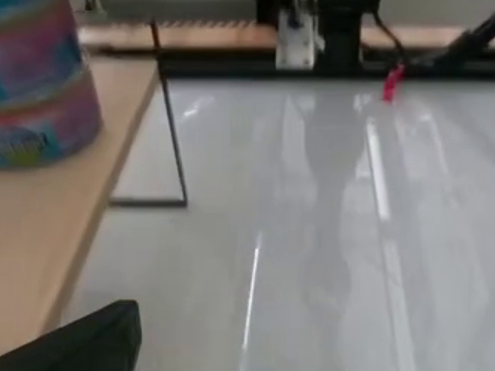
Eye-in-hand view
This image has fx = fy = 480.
To face the can at (23, 134) head-on, the hand should translate 14.5 cm left and 2.0 cm up.
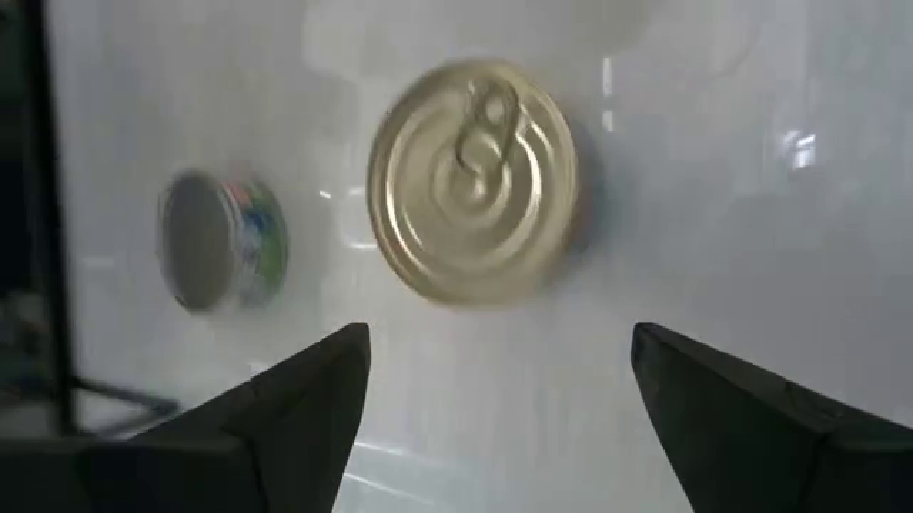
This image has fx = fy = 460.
To face the gold-lidded tin at (435, 225) head-on, the hand should translate 1.9 cm left and 1.0 cm up.
